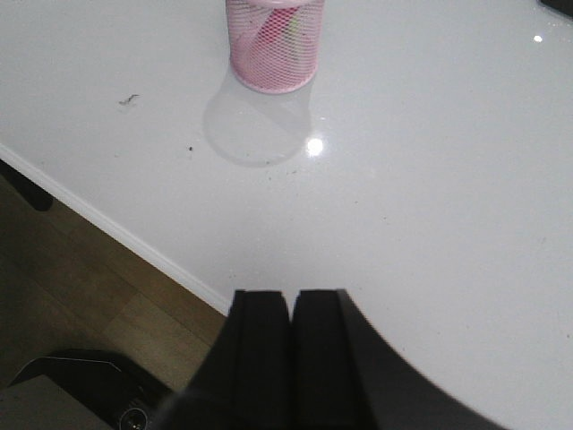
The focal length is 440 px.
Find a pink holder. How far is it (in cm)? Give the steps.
Pixel: (273, 33)
Edges: (230, 47), (317, 47)
Span in the image = 317 - 230 = 87 px
True span: about 7.2 cm
Distance = focal length * true span / span in the image = 440 * 7.2 / 87 = 36.4 cm
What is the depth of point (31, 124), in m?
0.370
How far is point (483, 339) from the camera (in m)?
0.308
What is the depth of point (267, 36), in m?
0.335
